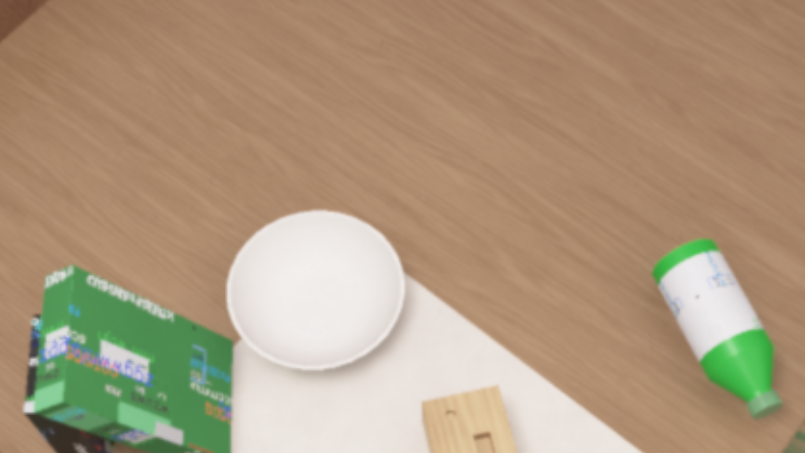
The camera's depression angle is 60 deg.
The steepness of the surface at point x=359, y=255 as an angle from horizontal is 45 deg.
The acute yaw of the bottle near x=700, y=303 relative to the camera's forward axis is 19 deg.
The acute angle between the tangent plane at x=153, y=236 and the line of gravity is 90 deg.
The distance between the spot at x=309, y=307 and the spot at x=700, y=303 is 37.2 centimetres.
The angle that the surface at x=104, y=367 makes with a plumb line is 34 deg.
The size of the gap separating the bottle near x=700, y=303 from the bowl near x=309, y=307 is 23.8 centimetres.
